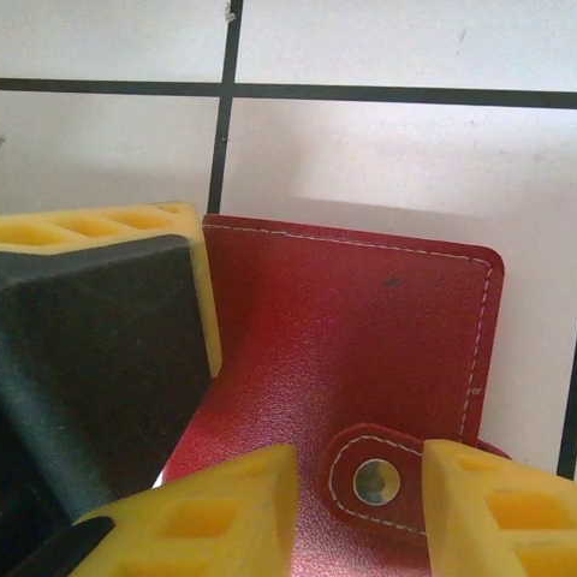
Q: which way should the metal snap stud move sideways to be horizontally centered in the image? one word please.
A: Left.
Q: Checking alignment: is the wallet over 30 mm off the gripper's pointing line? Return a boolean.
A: False
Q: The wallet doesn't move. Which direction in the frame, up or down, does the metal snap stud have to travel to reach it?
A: Up.
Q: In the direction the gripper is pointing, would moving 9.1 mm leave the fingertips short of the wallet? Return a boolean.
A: True
